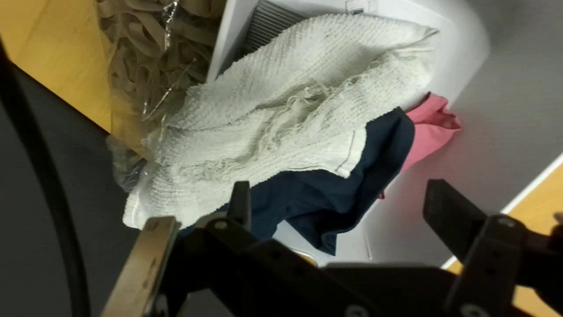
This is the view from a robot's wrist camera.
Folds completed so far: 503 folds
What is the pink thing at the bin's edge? A piece of pink cloth.
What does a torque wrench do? It tightens a bolt or nut to a set amount of torque.
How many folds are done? 503 folds.
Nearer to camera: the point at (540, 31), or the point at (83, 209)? The point at (540, 31)
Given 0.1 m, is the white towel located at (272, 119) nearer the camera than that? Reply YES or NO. NO
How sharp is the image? It is a bit soft and grainy, but the main objects are still clear.
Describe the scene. A gripper's dark fingers reach over a pale container holding several crumpled cloths in different colours. Beside it is a clear plastic bag of tan, loop-like items. Parts of a yellowish wooden surface show around the edges.
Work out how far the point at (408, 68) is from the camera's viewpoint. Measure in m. 0.274 m
